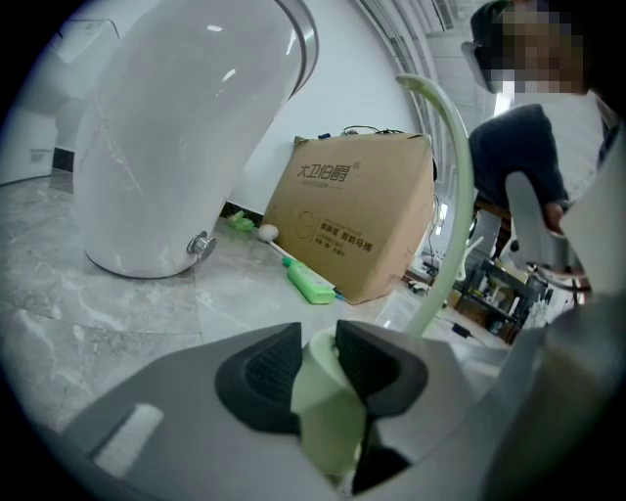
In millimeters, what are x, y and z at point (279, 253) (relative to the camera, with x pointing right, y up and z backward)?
(-169, -25, -644)

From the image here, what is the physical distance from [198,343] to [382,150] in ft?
2.329

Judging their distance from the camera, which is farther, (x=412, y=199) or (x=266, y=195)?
(x=266, y=195)

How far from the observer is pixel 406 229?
461 millimetres

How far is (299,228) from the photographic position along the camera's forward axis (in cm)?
68.3

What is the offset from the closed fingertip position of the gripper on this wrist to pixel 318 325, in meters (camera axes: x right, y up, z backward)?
(-0.005, -0.106, -0.172)

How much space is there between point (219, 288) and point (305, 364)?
0.240 metres

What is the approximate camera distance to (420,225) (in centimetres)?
53.6

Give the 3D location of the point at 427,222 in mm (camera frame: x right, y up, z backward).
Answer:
(524, 122, -596)

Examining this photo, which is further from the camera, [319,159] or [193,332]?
[319,159]

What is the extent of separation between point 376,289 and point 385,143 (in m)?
0.556

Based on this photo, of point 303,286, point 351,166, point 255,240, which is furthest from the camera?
point 255,240

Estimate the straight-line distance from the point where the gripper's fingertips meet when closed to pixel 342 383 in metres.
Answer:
0.049

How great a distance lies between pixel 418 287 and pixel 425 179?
1.322 meters

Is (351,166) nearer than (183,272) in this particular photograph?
No

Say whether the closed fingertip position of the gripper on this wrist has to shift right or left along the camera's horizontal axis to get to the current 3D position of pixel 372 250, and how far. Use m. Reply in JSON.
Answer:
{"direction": "right", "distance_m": 0.168}

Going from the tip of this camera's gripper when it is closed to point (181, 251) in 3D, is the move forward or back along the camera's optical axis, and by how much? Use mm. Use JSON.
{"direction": "forward", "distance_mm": 82}

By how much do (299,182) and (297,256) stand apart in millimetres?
411

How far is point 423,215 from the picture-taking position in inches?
20.40

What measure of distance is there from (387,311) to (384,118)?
200.5 centimetres

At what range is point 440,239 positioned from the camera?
3254mm

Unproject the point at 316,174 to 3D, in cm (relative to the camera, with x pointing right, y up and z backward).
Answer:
(-0.3, 36.4, -68.1)

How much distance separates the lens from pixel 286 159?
35.36 inches

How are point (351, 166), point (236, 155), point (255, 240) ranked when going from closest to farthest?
point (236, 155) → point (351, 166) → point (255, 240)

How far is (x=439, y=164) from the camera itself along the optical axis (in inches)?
100.34

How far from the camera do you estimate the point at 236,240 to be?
556 millimetres

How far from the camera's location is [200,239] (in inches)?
8.58
